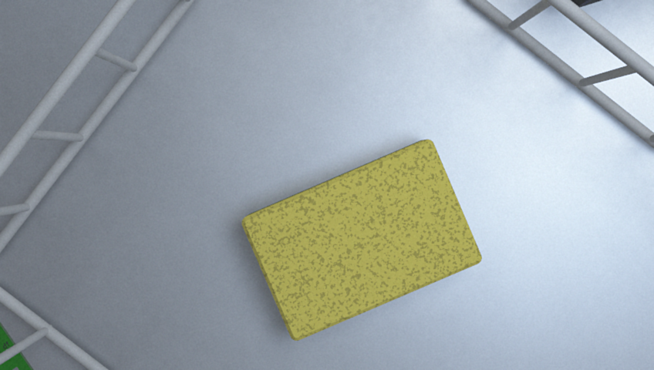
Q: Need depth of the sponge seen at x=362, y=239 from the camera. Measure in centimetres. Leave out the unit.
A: 44.7
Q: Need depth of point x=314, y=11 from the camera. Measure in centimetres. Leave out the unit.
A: 46.7
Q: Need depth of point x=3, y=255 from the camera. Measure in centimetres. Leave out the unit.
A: 47.2
